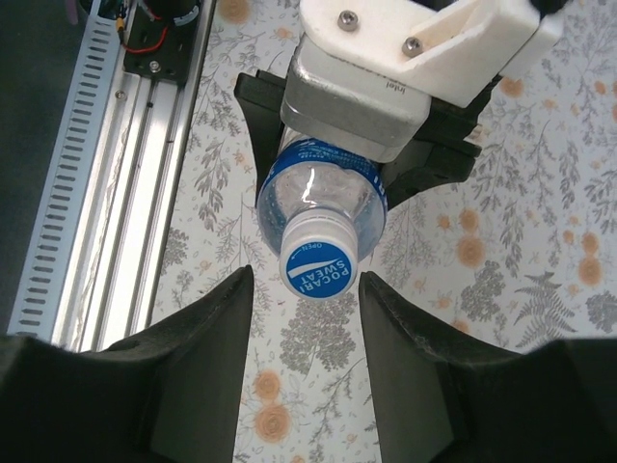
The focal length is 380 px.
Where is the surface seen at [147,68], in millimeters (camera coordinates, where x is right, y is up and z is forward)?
(-188, 187, 434)

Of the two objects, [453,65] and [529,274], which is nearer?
[453,65]

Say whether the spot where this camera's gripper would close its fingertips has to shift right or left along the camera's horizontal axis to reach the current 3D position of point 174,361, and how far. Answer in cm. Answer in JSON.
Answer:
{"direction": "left", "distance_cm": 2.1}

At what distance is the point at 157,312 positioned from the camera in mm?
410

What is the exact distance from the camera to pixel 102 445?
0.05 m

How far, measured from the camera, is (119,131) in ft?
1.40

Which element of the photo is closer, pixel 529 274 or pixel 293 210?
pixel 293 210

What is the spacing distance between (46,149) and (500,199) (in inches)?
22.25

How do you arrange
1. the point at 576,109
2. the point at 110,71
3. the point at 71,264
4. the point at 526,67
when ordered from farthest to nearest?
1. the point at 576,109
2. the point at 110,71
3. the point at 71,264
4. the point at 526,67

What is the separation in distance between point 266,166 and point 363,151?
10.9cm

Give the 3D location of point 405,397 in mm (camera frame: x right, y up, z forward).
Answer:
(20, -35, 79)

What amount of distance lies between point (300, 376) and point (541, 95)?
53.2 centimetres

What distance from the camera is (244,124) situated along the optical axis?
45.9cm

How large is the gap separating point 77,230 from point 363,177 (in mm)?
361

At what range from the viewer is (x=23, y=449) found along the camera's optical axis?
0.117 ft

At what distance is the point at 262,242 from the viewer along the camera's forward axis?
44.5 centimetres

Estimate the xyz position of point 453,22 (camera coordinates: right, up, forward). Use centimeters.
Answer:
(3.8, 5.5, 9.9)

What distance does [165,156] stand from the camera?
0.43 metres

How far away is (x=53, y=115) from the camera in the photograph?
1.360ft

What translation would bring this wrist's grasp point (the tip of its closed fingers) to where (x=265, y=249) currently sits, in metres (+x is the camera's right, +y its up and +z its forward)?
(-0.051, -0.003, 0.295)

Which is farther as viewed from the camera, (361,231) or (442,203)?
(442,203)

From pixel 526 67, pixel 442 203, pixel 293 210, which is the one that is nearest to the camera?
pixel 526 67

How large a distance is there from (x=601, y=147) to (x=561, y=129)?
0.242ft

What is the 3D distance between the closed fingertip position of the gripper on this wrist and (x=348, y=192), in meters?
0.04

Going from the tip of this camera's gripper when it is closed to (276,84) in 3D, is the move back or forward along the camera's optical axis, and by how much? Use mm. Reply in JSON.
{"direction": "forward", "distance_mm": 30}

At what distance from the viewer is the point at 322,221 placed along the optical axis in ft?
0.47

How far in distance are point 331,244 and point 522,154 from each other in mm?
517
